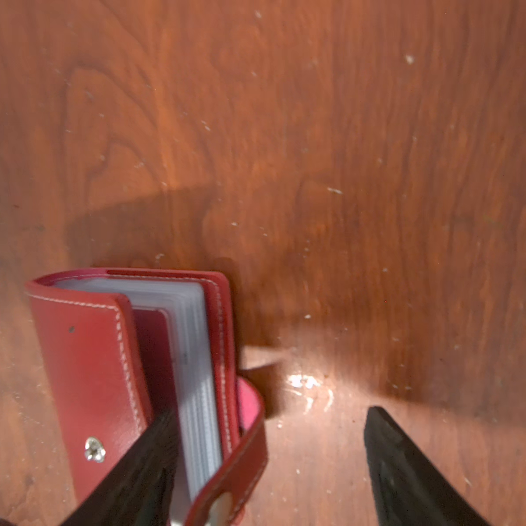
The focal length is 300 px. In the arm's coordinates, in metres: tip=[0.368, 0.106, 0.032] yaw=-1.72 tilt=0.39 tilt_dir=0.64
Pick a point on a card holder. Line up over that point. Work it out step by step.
Card holder: pixel (111, 382)
Where the gripper would land: (284, 381)
Offset right in the picture: about -0.043 m
Offset up in the picture: about 0.017 m
Picture right, in the arm's axes = (cos(yaw), sin(yaw)) = (cos(-1.72), sin(-1.72)) = (-0.149, -0.989)
Picture up, in the arm's axes = (-sin(yaw), cos(yaw)) = (0.989, -0.149)
Move = offset right * picture right + offset up * picture up = -0.043 * (-0.149, -0.989) + 0.017 * (0.989, -0.149) = (0.023, 0.040) m
Goal = tip + move = (0.368, 0.106) + (0.023, 0.040) = (0.391, 0.146) m
Length of the move = sqrt(0.023^2 + 0.040^2) = 0.046 m
Lined up before the move (within 0.02 m)? 0.046 >= 0.02, so no
